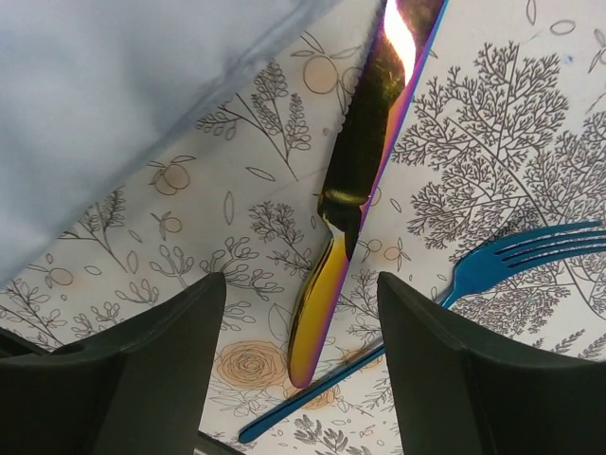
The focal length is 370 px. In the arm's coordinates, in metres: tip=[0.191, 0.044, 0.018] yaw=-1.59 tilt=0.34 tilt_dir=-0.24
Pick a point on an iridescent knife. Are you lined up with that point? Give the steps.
Iridescent knife: at (375, 113)
Spot straight below the gripper: (298, 267)
Offset right in the picture ≈ 0.025 m
Offset up in the picture ≈ 0.063 m
Picture right, in the arm's axes = (cos(yaw), sin(yaw)) = (cos(-1.59), sin(-1.59)) = (-0.019, -1.000)
Picture up, in the arm's axes = (-sin(yaw), cos(yaw)) = (1.000, -0.019)
Move = offset right × picture right + offset up × picture up = 0.025 × (-0.019, -1.000) + 0.063 × (1.000, -0.019) = (0.063, -0.026) m
New position = tip + move = (0.191, 0.044) + (0.063, -0.026) = (0.254, 0.018) m
Distance to move = √(0.063² + (-0.026)²) = 0.068 m
Lined up (within 0.02 m)? 0.068 ≥ 0.02, so no
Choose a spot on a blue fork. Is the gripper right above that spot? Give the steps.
Blue fork: at (495, 261)
Spot straight below the gripper: (298, 267)
Offset right in the picture ≈ 0.084 m
Offset up in the picture ≈ 0.001 m
Picture right, in the arm's axes = (cos(yaw), sin(yaw)) = (cos(-1.59), sin(-1.59)) = (-0.019, -1.000)
Picture up, in the arm's axes = (-sin(yaw), cos(yaw)) = (1.000, -0.019)
Move = offset right × picture right + offset up × picture up = 0.084 × (-0.019, -1.000) + 0.001 × (1.000, -0.019) = (-0.001, -0.084) m
New position = tip + move = (0.191, 0.044) + (-0.001, -0.084) = (0.190, -0.040) m
Distance to move = √((-0.001)² + (-0.084)²) = 0.084 m
Lined up (within 0.02 m)? 0.084 ≥ 0.02, so no
